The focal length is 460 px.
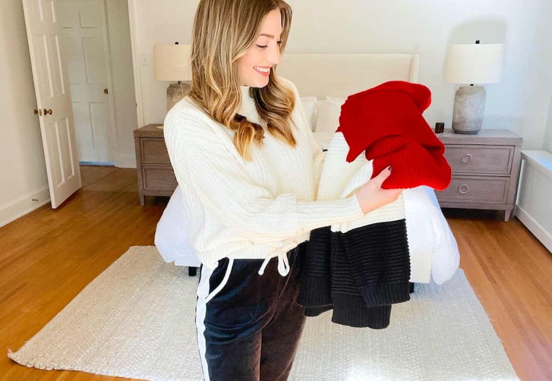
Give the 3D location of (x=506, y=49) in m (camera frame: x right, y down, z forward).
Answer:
(1.98, -1.21, 3.97)

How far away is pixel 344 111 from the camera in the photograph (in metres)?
1.15

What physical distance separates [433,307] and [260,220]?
1905 mm

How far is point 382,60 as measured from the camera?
13.1 feet

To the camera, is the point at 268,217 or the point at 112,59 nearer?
the point at 268,217

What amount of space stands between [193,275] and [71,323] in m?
0.77

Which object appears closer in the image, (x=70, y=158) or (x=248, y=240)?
(x=248, y=240)

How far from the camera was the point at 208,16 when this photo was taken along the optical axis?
104 cm

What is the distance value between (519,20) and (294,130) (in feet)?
11.7

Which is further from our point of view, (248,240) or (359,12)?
(359,12)

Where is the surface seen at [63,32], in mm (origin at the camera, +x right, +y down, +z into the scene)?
(-2453, -1822, 5332)

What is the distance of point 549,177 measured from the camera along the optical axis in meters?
3.38

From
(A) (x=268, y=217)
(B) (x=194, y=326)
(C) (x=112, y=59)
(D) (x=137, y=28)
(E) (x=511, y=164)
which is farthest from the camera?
(C) (x=112, y=59)

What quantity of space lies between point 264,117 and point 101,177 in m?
4.39

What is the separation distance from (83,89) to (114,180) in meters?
1.29

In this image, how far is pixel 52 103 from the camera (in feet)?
13.4

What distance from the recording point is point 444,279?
2.54 m

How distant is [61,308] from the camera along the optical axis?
2.56m

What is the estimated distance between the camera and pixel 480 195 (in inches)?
150

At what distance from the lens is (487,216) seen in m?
3.97

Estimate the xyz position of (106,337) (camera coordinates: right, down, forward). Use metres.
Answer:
(-0.85, 0.73, 2.30)

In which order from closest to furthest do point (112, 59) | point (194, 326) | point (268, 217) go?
1. point (268, 217)
2. point (194, 326)
3. point (112, 59)

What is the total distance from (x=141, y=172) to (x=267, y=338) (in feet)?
10.7
